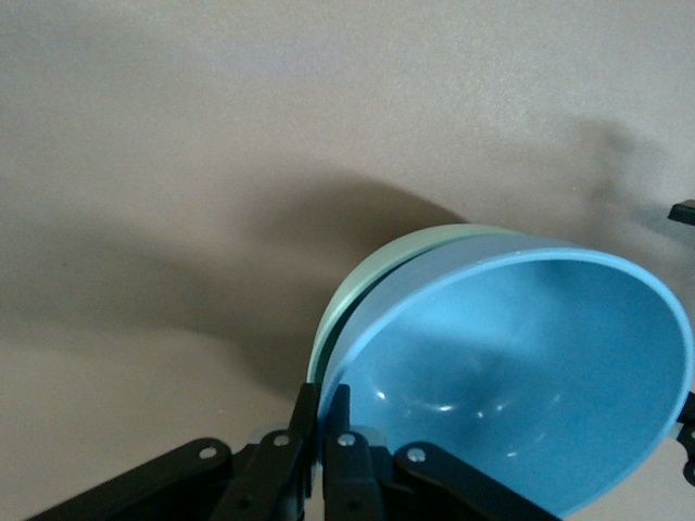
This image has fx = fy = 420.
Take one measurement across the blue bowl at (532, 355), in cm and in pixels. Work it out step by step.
Actual span ~ 12.1 cm
Opposite edges: (365, 297), (675, 421)
Apparent span = sqrt((675 - 365)**2 + (421 - 297)**2) = 334 px
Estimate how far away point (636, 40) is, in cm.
18.9
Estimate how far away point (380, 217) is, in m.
0.204
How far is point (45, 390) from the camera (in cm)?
21.4
